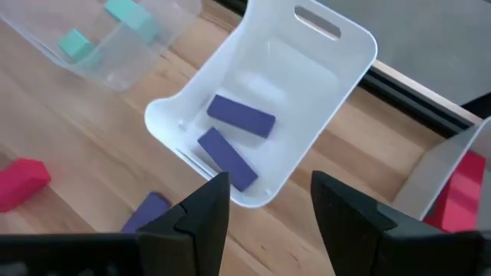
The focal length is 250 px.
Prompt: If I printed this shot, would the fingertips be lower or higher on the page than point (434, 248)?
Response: higher

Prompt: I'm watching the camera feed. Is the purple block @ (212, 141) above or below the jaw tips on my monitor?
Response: above

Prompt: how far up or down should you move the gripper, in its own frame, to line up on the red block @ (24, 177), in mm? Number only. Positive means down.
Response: 79

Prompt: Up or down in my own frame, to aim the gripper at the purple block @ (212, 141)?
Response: down

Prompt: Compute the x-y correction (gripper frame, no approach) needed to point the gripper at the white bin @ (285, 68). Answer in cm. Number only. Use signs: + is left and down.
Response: [-3.3, -2.9]

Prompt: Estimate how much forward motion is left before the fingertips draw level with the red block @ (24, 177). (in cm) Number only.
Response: 14.0

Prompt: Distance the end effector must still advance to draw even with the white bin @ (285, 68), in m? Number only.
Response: 0.223

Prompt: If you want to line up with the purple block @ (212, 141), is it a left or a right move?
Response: left

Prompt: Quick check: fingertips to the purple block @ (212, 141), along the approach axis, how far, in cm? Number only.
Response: 16.2

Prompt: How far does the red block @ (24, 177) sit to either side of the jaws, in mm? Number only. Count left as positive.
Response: 257

